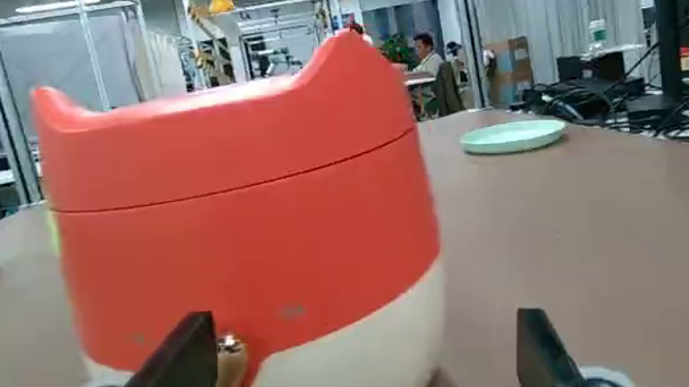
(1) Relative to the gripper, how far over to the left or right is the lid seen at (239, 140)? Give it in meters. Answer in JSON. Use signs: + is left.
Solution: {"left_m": 0.046}
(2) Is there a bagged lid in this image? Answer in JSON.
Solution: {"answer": false}
